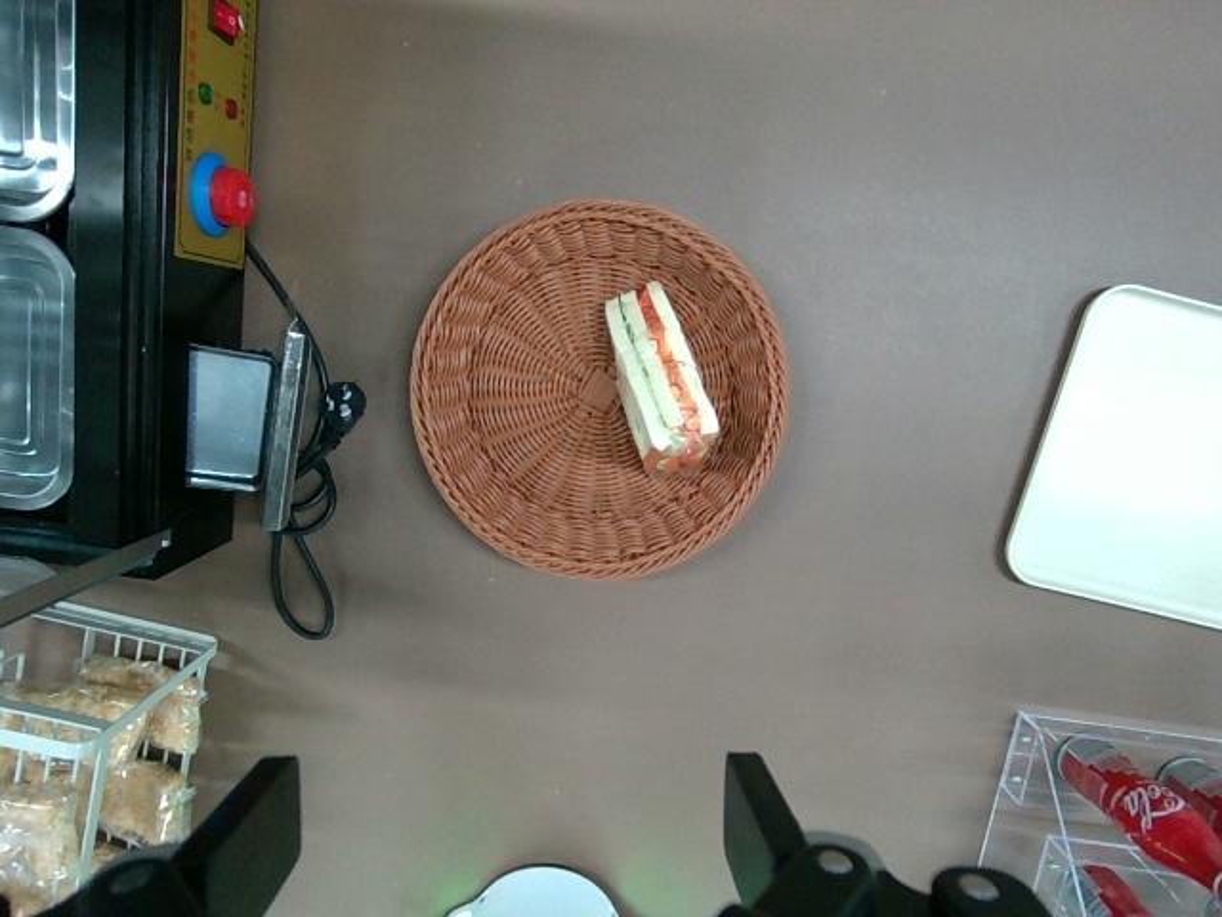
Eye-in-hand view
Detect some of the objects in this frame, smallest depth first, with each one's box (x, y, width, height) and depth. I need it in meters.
- black machine: [0, 0, 256, 577], 0.465 m
- clear plastic container: [0, 225, 74, 285], 0.479 m
- packaged bread: [605, 281, 115, 195], 0.504 m
- red soda can: [1056, 736, 166, 160], 0.571 m
- packaged bread: [0, 682, 147, 84], 0.586 m
- packaged bread: [99, 760, 96, 86], 0.610 m
- round wicker basket: [411, 201, 378, 378], 0.615 m
- packaged bread: [78, 655, 126, 100], 0.622 m
- white tray: [1006, 285, 216, 344], 0.642 m
- white wire basket: [0, 602, 218, 288], 0.661 m
- clear plastic bin: [980, 713, 242, 204], 0.687 m

